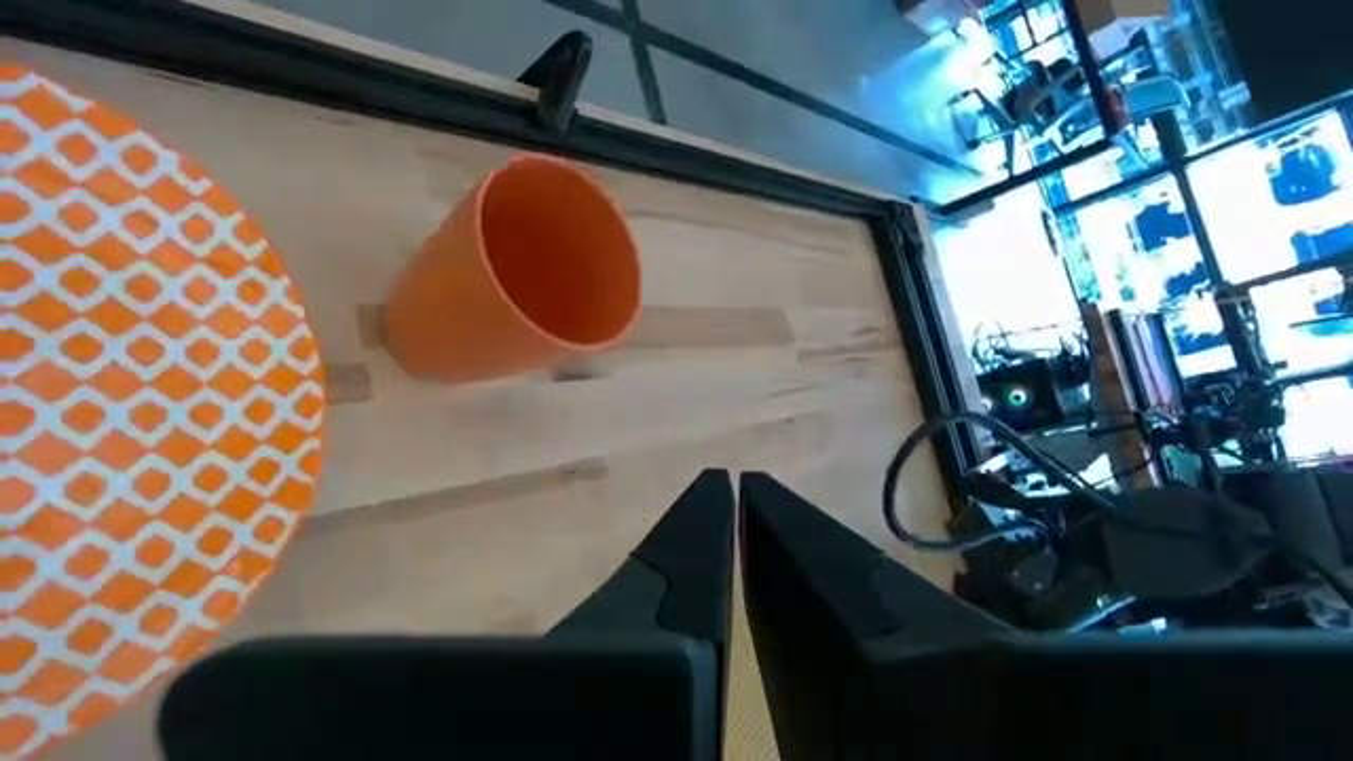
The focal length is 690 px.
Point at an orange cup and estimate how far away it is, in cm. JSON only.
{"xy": [487, 292], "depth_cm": 23.6}
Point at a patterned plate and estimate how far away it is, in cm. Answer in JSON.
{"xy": [161, 392], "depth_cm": 23.4}
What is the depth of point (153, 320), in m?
0.237
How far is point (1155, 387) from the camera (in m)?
1.832
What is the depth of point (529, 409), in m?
0.352
